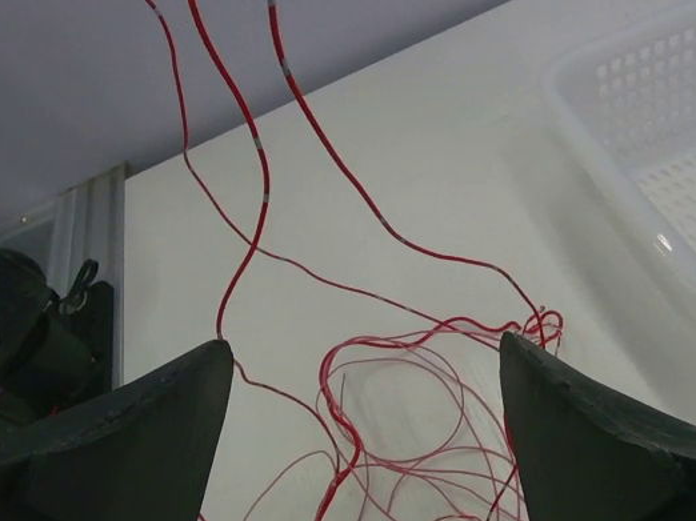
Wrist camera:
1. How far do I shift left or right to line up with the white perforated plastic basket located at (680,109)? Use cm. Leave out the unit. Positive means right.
22.6
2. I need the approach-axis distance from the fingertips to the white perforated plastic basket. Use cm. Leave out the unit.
26.1
